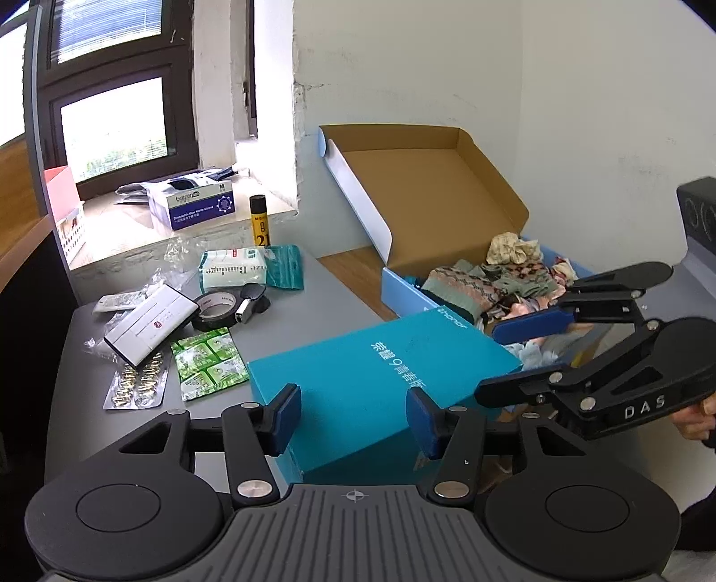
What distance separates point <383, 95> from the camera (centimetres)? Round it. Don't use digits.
Fifty-two centimetres.
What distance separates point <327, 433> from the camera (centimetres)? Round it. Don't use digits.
Fifteen centimetres.
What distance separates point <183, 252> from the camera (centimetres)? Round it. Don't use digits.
Forty-eight centimetres.
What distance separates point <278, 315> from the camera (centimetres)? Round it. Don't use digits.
Thirty-nine centimetres.
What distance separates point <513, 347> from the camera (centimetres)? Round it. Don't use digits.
Thirty-two centimetres.
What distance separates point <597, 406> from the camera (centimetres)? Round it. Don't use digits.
Eleven centimetres.
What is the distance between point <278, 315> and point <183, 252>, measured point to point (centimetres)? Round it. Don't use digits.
Twenty-three centimetres.
